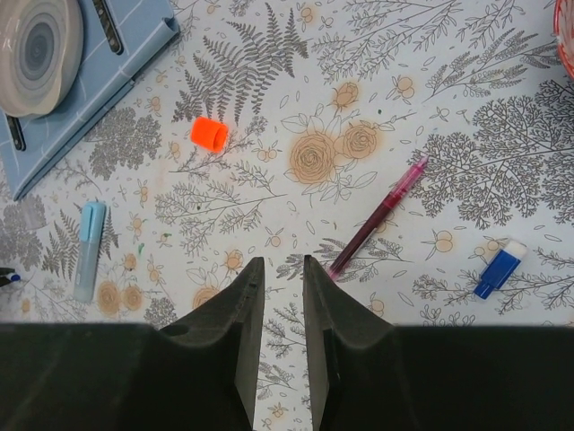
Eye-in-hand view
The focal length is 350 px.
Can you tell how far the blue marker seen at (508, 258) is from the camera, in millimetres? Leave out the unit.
219
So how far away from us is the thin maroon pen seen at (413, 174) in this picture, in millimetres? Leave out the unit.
248
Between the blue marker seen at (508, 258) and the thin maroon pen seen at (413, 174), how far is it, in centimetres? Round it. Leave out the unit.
8
